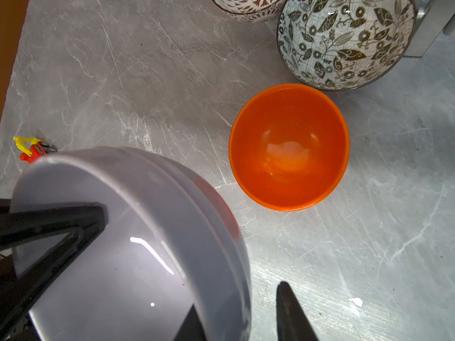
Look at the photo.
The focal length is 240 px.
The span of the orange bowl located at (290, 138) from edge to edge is 0.110 metres.
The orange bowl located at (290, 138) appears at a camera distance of 0.255 metres.
